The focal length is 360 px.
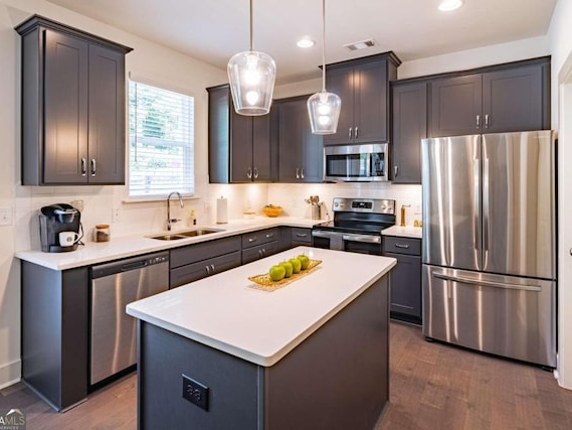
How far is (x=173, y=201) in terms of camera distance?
385cm

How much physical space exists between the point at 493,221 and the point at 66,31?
3.52 metres

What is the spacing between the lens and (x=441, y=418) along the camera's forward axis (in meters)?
2.25

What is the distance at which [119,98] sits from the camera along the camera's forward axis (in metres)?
2.94

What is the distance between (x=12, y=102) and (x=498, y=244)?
12.6 ft

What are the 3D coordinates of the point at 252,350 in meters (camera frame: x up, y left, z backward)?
(-0.43, 0.11, -1.15)

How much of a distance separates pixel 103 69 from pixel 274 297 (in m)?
2.31

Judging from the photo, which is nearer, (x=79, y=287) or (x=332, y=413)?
(x=332, y=413)

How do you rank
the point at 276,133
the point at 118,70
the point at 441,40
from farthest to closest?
the point at 276,133 > the point at 441,40 > the point at 118,70

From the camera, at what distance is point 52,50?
2.48 metres

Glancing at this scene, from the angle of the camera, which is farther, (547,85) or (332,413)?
(547,85)

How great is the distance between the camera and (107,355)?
2.54m

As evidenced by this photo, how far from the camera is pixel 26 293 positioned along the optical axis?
2581mm

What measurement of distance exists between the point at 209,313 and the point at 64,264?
1.32m

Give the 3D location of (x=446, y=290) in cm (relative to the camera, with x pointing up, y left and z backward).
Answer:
(-67, -143, -324)

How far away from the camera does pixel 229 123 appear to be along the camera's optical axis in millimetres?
4086

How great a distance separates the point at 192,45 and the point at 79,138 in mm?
1605

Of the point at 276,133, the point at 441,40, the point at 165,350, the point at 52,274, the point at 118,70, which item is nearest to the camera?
the point at 165,350

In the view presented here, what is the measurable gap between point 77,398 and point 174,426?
137 cm

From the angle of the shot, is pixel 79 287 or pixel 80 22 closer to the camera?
pixel 79 287

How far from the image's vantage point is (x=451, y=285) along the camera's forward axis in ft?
10.5

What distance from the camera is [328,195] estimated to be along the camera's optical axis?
479cm

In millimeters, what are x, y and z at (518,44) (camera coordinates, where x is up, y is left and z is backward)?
(1657, -2265, -3565)
